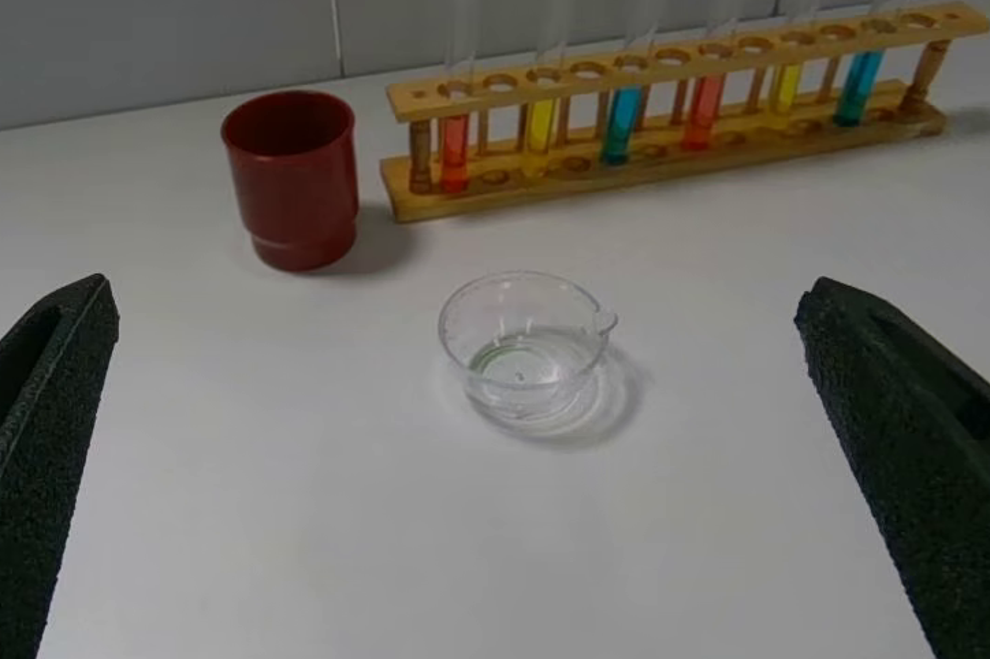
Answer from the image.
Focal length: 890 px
### Which direction must the red cup be moved, horizontally, to be centred in the photograph?
right

### Is the red cup skinnier than 6 inches? Write 1 for yes and 0 for no.
1

